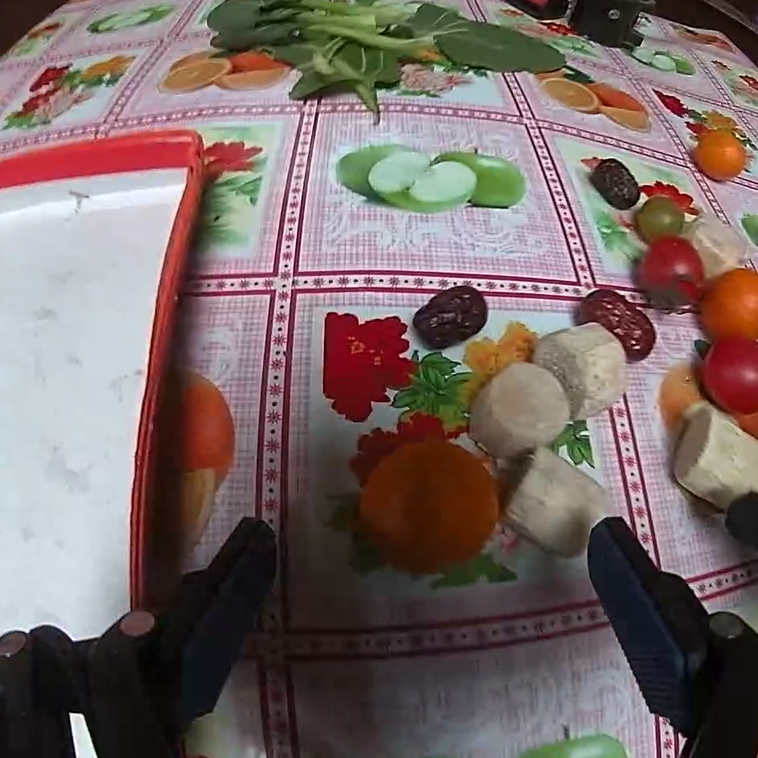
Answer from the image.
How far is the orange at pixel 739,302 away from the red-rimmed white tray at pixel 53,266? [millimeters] 287 millimeters
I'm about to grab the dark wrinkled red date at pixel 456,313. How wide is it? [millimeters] 25 millimeters
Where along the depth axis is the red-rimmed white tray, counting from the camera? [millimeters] 155 millimeters
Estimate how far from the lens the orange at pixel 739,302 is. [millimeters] 173 millimeters
